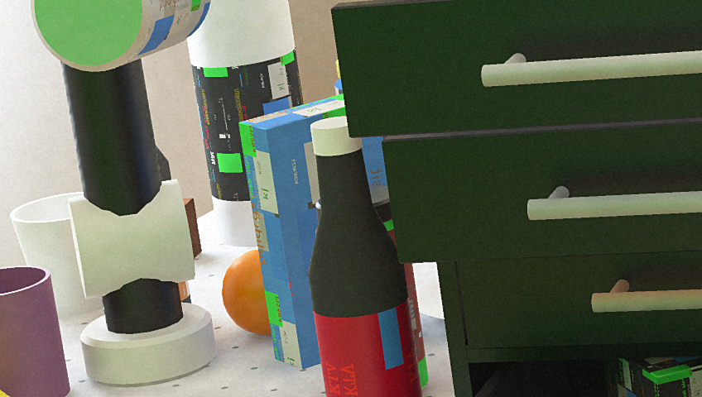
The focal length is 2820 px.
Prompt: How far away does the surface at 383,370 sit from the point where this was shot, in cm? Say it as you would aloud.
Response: one hundred seventy-four centimetres

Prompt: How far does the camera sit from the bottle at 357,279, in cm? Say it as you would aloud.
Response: one hundred seventy-two centimetres

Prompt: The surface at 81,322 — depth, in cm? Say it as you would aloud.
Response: two hundred twenty-one centimetres

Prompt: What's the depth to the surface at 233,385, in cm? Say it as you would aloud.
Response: two hundred centimetres

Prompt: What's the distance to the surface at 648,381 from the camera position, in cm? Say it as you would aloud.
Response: one hundred sixty-six centimetres

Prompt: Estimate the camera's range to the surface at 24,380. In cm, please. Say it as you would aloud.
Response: two hundred centimetres

